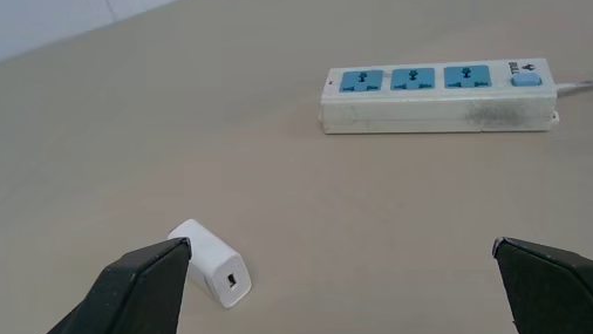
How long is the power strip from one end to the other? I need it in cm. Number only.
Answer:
17.1
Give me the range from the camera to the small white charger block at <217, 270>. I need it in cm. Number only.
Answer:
27.0
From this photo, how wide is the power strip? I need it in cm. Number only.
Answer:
5.7
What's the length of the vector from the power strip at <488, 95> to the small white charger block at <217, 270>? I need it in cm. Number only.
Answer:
23.3
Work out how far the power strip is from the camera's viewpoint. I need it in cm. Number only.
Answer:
34.0
